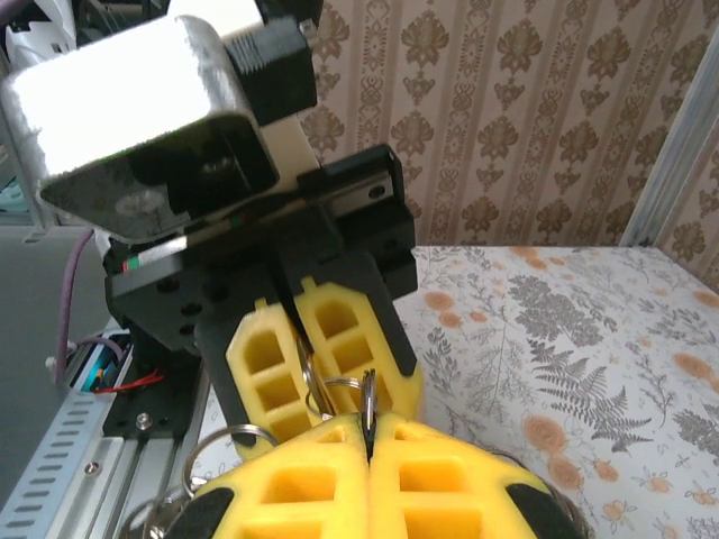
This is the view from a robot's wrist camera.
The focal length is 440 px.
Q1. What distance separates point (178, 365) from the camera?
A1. Maybe 43.7 cm.

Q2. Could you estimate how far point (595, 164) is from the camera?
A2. Roughly 75.2 cm from the viewpoint.

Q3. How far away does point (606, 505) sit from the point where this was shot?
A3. Somewhere near 36.0 cm.

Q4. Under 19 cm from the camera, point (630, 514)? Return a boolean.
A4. False

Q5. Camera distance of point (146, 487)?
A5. 34.7 cm.

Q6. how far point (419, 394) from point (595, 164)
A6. My estimate is 77.3 cm.

